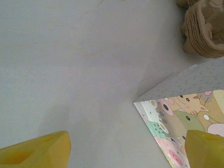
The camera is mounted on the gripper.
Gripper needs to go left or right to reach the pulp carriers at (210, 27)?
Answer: right
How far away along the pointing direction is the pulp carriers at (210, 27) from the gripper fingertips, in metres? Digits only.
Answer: 0.286
